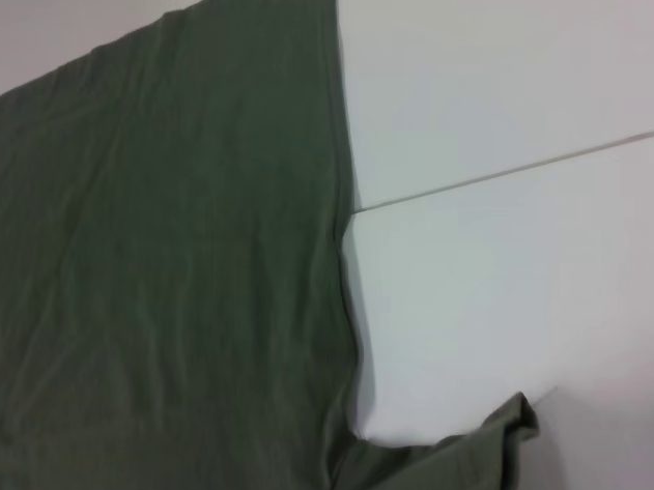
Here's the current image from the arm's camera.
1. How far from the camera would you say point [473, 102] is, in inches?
14.9in or so.
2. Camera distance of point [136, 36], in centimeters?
Maybe 60.1cm.
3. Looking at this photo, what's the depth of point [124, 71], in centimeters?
It's 57.8cm away.
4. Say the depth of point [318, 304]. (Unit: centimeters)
The camera is 35.2cm from point [318, 304].
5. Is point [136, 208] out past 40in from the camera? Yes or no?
no
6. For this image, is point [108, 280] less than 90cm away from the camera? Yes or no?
yes
